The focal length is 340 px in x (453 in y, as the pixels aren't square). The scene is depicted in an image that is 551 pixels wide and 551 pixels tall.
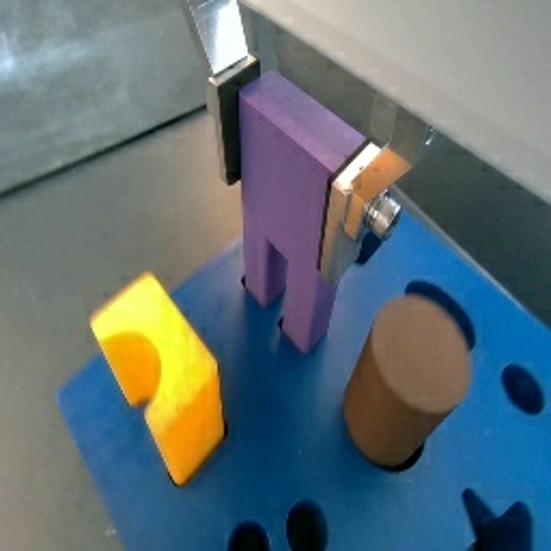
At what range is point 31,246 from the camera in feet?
0.905

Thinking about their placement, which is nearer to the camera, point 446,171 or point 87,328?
point 87,328

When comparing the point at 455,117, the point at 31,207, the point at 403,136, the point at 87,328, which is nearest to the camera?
the point at 455,117

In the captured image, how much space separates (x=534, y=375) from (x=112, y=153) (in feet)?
1.207

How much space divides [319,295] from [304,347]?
38 mm

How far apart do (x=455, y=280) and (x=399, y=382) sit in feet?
0.392

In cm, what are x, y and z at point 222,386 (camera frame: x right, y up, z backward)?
(-2.5, -4.4, -17.7)

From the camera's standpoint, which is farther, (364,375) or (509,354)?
(509,354)

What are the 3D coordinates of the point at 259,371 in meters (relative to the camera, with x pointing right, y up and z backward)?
(-0.005, -0.039, -0.182)

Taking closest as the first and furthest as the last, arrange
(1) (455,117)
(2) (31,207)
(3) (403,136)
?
(1) (455,117) → (3) (403,136) → (2) (31,207)

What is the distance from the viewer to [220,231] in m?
0.296

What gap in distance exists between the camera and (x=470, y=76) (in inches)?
2.58

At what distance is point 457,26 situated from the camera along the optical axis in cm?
6.4

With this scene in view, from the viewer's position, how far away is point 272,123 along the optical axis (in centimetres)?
12.1

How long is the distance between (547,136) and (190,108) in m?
0.362

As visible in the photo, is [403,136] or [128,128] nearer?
[403,136]

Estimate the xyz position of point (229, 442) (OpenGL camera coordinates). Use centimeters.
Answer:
(-2.0, -6.1, -16.4)

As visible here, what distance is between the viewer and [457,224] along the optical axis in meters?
0.301

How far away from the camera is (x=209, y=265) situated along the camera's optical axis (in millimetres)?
214

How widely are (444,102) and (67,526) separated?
0.755 feet

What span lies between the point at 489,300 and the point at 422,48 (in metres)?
0.186

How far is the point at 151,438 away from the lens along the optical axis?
0.162 m

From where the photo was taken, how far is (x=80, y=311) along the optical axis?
0.250m
